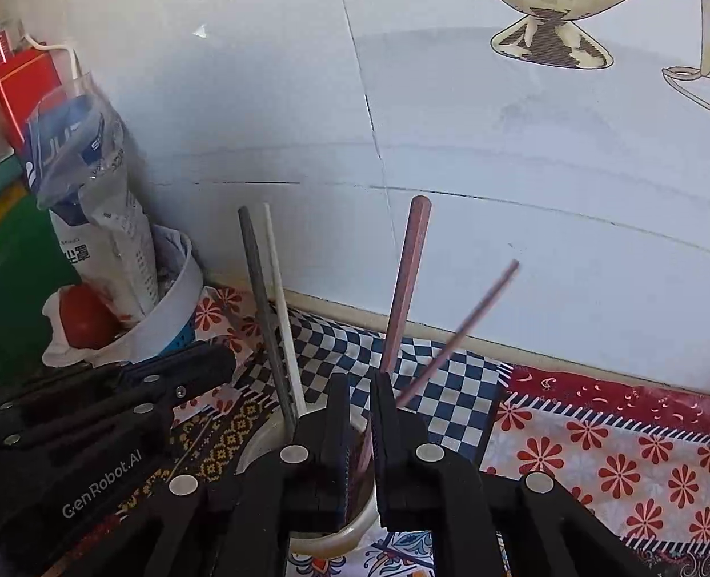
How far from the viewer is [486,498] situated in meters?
0.06

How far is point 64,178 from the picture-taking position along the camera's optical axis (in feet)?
0.64

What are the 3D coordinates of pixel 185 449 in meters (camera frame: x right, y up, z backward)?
(-0.167, -0.158, -0.294)

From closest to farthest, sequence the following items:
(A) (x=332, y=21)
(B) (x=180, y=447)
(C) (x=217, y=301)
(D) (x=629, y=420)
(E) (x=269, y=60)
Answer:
(A) (x=332, y=21)
(E) (x=269, y=60)
(D) (x=629, y=420)
(B) (x=180, y=447)
(C) (x=217, y=301)

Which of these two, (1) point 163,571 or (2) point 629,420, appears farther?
(2) point 629,420

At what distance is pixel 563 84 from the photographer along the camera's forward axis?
0.389 feet

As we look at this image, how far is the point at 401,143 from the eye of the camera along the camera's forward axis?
186 mm

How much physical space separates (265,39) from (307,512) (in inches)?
8.96

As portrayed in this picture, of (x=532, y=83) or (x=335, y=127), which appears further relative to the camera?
(x=335, y=127)

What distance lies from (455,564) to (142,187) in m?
0.46

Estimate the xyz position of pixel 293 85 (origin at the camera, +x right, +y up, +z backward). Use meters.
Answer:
(-0.037, 0.124, -0.187)

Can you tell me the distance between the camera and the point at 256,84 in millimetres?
197

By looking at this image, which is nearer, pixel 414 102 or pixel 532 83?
pixel 532 83

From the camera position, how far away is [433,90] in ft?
0.51

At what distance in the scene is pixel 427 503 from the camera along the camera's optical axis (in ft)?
0.21

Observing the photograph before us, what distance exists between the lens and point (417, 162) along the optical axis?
19.0cm

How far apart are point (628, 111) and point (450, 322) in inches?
7.93

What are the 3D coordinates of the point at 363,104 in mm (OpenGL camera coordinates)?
(5, 103, -178)

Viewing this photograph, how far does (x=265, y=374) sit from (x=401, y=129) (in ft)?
0.87

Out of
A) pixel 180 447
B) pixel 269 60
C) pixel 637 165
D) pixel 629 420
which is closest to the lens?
pixel 637 165

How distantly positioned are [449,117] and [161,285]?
31.7 cm

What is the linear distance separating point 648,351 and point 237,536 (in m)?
0.27

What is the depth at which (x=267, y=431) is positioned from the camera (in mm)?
199
